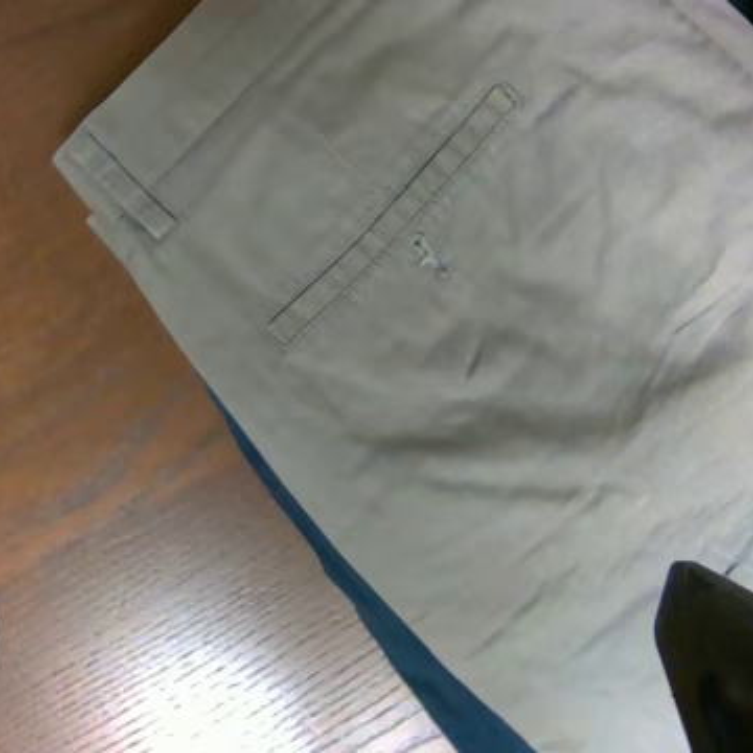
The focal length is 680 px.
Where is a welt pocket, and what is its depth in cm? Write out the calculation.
Location: (498, 103)
Edge pixels: (275, 338), (513, 91)
Span in the image = √((513 - 275)² + (338 - 91)²) = 343 px
True span ≈ 13.7 cm
Depth = focal length · true span / span in the image = 680 · 13.7 / 343 = 27.2 cm
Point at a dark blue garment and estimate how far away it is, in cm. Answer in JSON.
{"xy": [457, 701], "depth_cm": 30.7}
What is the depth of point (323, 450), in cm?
27.6
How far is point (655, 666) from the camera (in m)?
0.308
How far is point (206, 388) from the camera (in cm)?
29.7
